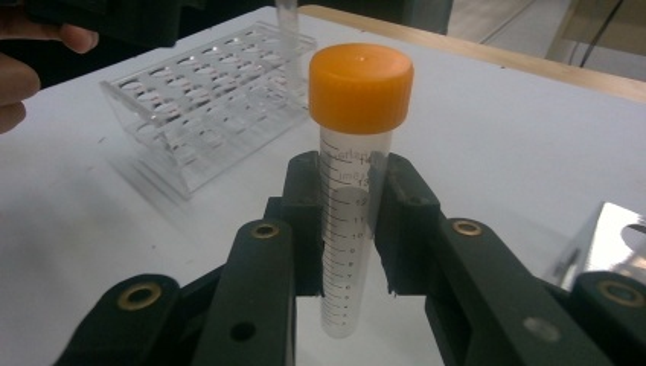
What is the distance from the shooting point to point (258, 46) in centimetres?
28.3

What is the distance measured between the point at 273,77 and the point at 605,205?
0.769 ft

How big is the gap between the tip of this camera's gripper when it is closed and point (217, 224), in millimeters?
152

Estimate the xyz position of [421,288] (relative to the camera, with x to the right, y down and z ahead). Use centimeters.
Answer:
(2.5, 2.7, 8.3)

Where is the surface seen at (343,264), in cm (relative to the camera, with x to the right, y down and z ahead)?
(0.6, 2.4, 9.7)

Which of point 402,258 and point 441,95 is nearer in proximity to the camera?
point 402,258

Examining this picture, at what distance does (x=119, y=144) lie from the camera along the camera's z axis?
0.31 meters

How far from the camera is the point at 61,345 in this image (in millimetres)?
181

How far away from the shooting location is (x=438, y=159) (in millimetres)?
280

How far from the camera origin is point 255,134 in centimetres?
29.0

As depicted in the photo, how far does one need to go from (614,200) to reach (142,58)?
1.735 feet

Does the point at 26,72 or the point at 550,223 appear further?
the point at 550,223

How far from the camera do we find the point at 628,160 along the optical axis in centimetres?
27.1

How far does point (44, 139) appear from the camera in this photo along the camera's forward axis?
1.040ft

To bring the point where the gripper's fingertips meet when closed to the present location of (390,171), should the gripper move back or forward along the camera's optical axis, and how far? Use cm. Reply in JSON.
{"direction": "back", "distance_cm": 2.2}

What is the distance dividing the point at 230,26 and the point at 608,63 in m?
1.45

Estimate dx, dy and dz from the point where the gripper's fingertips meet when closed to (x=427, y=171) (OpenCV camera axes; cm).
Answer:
(7.6, -1.6, 15.6)

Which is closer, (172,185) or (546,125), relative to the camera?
(172,185)

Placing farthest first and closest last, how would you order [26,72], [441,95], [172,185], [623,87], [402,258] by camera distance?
[623,87], [441,95], [172,185], [26,72], [402,258]

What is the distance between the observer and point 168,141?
0.734 ft

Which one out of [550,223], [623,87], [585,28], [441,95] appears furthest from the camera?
[585,28]

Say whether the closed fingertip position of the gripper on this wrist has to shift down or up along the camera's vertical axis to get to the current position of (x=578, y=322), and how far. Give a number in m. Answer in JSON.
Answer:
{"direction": "down", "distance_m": 0.019}

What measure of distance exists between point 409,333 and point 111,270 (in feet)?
0.62

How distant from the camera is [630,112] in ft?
1.04

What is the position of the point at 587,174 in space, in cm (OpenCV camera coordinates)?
(21.1, -0.6, 26.1)

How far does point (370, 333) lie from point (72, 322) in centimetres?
17.1

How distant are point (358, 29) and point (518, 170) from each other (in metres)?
0.33
